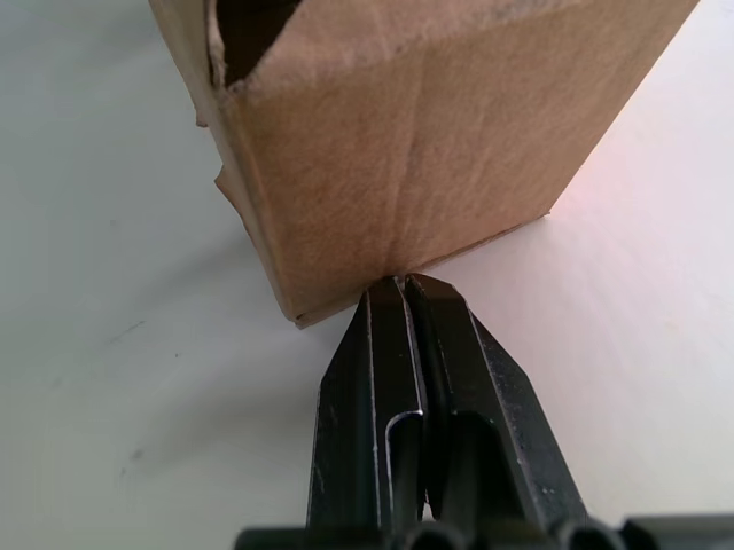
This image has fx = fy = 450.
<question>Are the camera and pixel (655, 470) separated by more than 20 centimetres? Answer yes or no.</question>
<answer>No.</answer>
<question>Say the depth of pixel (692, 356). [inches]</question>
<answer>It's 3.7 inches away.</answer>
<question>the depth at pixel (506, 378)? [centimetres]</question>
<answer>The depth is 6.4 centimetres.</answer>
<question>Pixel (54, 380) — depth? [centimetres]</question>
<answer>Approximately 9.6 centimetres.</answer>
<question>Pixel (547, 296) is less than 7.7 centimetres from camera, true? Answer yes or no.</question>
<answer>No.</answer>
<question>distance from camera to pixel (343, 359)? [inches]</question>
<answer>Somewhere near 2.7 inches.</answer>
